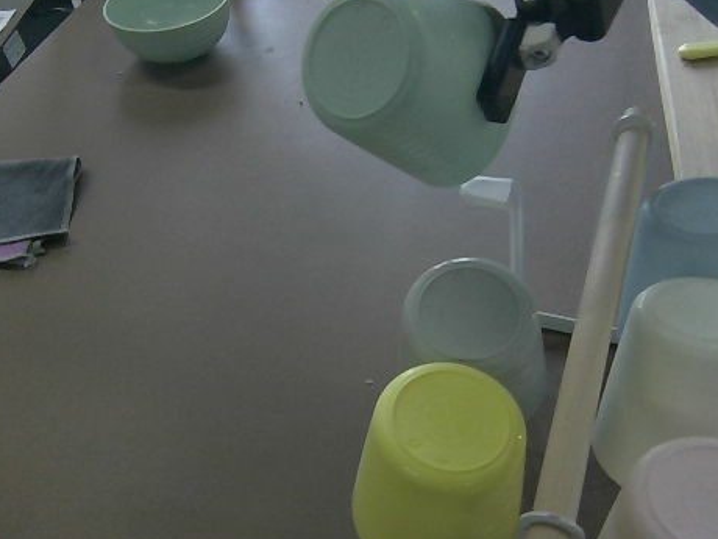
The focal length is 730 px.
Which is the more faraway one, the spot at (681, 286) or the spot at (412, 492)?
the spot at (681, 286)
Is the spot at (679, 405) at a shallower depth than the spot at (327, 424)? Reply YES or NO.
YES
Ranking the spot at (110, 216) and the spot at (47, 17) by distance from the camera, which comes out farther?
The spot at (47, 17) is more distant.
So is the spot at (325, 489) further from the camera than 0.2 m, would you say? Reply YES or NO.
YES
